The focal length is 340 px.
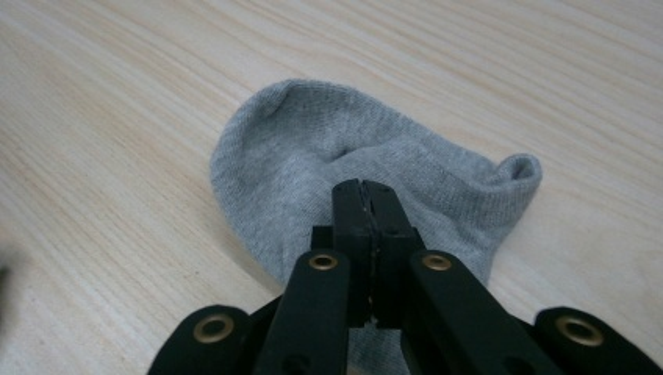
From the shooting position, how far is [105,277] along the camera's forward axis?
4.35 inches

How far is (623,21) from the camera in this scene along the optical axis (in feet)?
0.538

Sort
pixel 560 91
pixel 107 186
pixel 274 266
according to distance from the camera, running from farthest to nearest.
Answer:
pixel 560 91
pixel 107 186
pixel 274 266

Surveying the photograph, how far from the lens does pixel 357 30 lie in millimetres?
160

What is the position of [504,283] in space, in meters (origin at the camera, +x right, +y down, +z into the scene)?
(0.056, 0.031, 0.108)

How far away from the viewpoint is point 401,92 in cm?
14.4

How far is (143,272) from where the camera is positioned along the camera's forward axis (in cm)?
11.1

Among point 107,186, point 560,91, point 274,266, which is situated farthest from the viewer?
point 560,91

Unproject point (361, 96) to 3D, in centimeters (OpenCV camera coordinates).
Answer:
(1.0, -3.0, 11.2)

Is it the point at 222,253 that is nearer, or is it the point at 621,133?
the point at 222,253

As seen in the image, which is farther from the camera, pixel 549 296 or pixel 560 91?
pixel 560 91

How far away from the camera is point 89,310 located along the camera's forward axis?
0.348 feet

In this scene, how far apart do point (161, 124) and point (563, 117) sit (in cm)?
16.4

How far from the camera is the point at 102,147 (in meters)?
0.132

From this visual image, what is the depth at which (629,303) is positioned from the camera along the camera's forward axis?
0.353ft

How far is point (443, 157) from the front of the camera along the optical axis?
4.40 inches

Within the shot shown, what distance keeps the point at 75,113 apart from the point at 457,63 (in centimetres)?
16.4

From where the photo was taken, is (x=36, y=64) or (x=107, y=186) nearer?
(x=107, y=186)

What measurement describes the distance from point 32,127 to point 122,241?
0.068 m

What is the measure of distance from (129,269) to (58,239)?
0.029 metres

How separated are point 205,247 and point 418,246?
0.244 feet

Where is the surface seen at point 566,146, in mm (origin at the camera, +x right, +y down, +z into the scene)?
(93, -17, 133)

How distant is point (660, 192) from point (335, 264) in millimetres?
135
